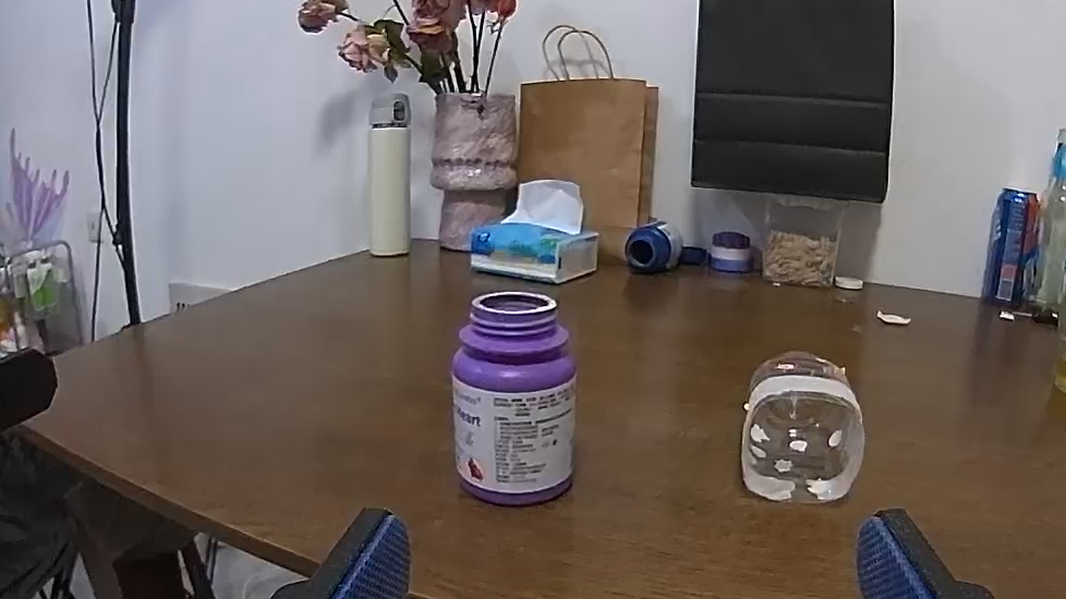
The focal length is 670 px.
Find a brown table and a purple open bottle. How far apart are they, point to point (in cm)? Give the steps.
Brown table: pixel (667, 573), depth ≈ 28.2 cm
Purple open bottle: pixel (515, 401), depth ≈ 30.9 cm
Offset in the image plane ≈ 10.2 cm
Depth offset = 30.9 - 28.2 = 2.7 cm
Total distance = √(offset in the image plane² + depth offset²) = √(10.2² + 2.7²) = 10.6 cm
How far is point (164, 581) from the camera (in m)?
0.49
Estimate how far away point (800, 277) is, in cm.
86.3
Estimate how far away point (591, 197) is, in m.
0.93
